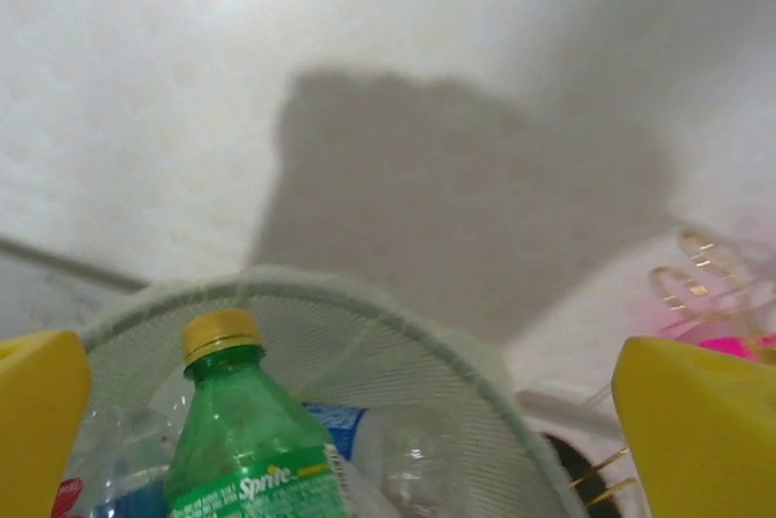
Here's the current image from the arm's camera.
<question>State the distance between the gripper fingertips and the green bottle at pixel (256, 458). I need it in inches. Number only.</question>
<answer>3.7</answer>
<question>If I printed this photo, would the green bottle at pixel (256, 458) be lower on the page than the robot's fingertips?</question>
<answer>yes</answer>
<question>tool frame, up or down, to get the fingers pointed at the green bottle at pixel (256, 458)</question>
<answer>down</answer>
